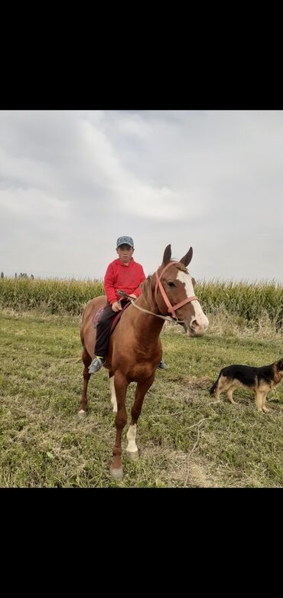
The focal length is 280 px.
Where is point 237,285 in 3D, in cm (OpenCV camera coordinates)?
(438, -59, 1285)

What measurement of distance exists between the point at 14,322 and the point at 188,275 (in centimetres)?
1066

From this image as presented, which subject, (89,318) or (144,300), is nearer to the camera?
(144,300)

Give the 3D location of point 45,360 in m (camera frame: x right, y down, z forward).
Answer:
(-2.35, 1.50, 6.90)

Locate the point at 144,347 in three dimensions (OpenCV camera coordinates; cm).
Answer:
(3, 53, 308)

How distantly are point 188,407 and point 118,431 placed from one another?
75.6 inches

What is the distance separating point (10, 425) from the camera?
4.01 metres

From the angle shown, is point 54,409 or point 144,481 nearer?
point 144,481

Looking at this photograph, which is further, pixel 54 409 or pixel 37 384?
pixel 37 384

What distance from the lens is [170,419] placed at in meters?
4.40

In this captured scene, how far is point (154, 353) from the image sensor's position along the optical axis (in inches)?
125

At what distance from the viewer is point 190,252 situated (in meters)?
2.81

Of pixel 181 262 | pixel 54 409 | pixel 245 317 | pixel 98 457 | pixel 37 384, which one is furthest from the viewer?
pixel 245 317

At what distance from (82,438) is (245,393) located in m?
3.43

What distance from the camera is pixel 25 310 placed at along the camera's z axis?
48.6ft

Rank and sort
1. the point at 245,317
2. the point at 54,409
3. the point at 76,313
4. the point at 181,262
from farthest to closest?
the point at 76,313 → the point at 245,317 → the point at 54,409 → the point at 181,262

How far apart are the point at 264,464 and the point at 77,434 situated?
2402mm

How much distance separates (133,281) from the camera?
391cm

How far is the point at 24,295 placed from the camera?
15516 millimetres

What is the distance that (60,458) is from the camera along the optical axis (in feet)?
10.9

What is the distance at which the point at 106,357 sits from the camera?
3.91 metres

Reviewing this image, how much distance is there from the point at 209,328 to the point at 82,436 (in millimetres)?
7738

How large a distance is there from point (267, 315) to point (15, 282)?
13.3 meters
